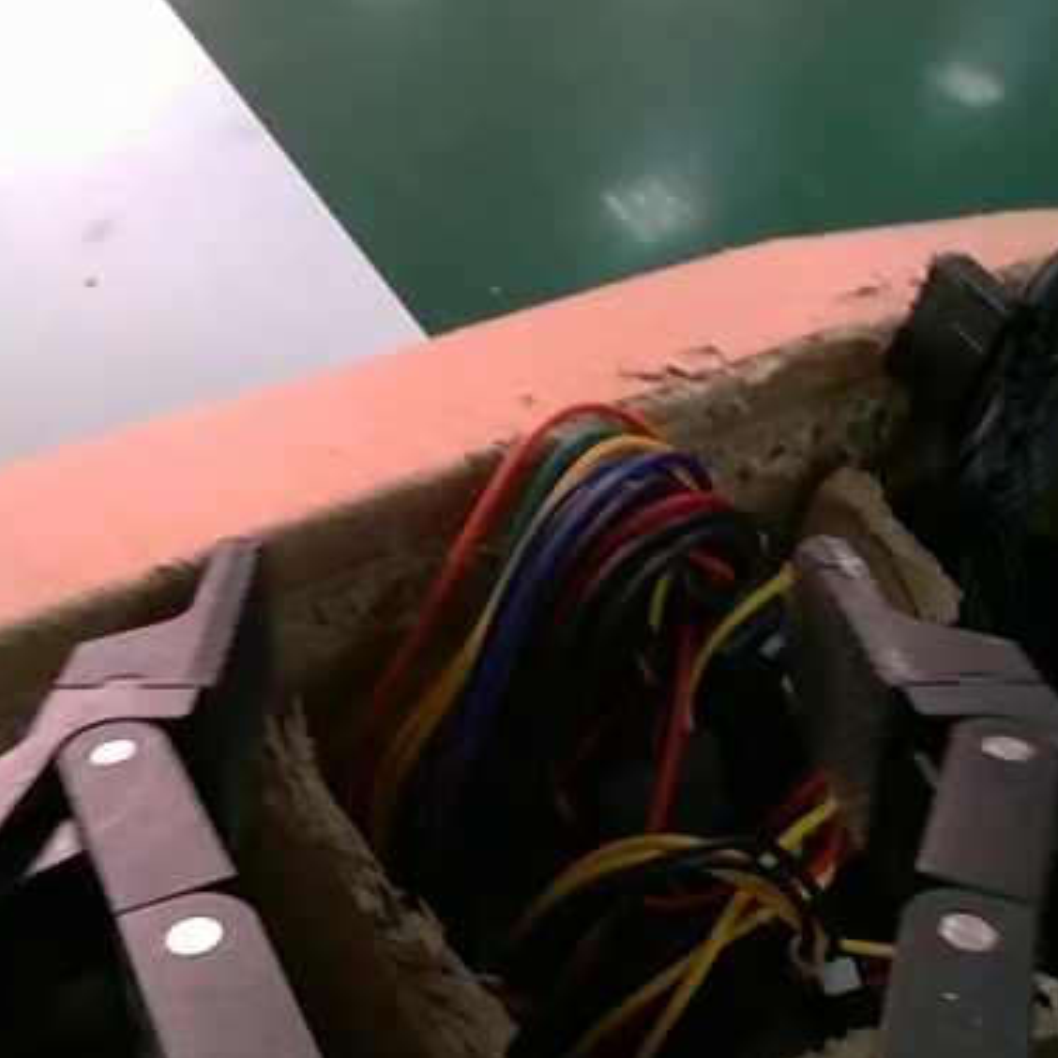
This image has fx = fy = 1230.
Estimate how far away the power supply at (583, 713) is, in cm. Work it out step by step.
Physical span: about 7.8 cm
Edge pixels: (462, 526), (780, 1018)
Span in pixels = sqrt((780 - 462)^2 + (1018 - 526)^2) = 586 px
Distance = focal length * physical span / span in pixels = 1230 * 7.8 / 586 = 16.4 cm
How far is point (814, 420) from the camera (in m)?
0.20
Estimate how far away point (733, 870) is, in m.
0.16
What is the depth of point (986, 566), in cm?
18.9
